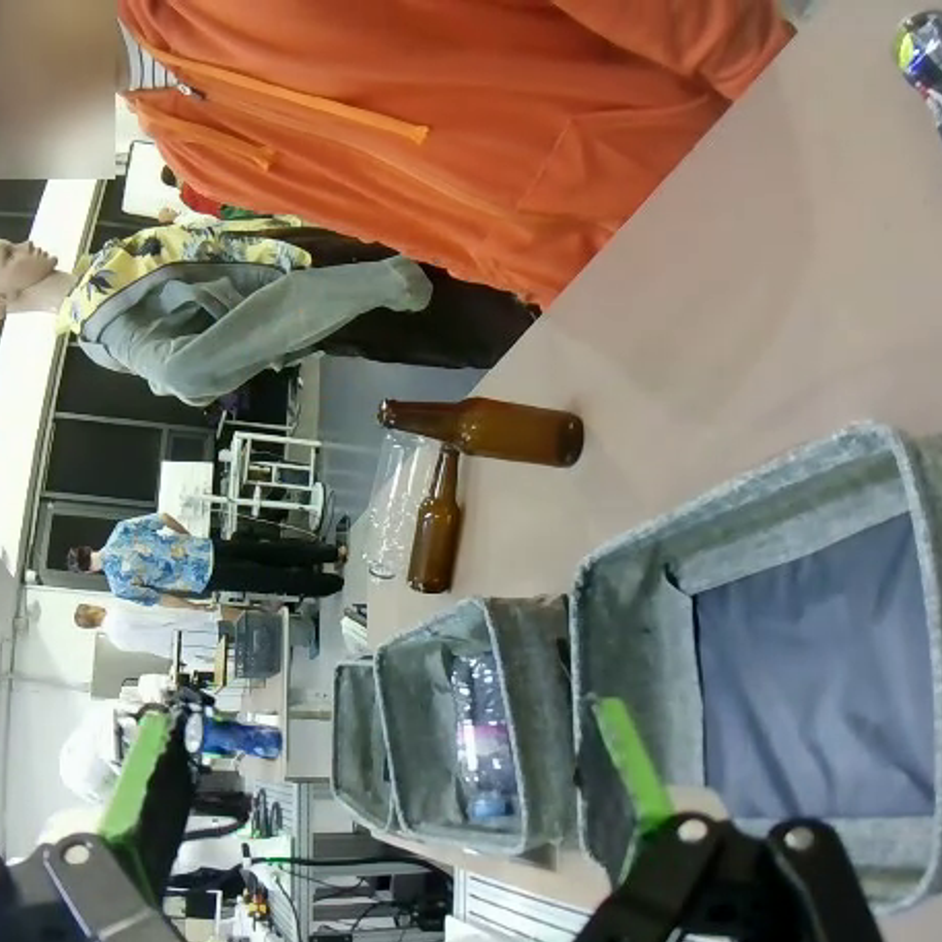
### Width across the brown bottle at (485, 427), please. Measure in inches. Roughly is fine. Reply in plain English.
The span of the brown bottle at (485, 427) from edge to edge is 2 inches.

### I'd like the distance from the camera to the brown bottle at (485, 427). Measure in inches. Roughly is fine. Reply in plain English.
Seen from the camera, the brown bottle at (485, 427) lies at a depth of 26 inches.

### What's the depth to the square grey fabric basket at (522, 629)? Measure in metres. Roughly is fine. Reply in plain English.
Along the camera's viewing axis, the square grey fabric basket at (522, 629) is 0.59 metres out.

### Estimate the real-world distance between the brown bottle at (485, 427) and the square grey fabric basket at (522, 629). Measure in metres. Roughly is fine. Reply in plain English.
Measured point to point, the brown bottle at (485, 427) and the square grey fabric basket at (522, 629) are 0.18 metres apart.

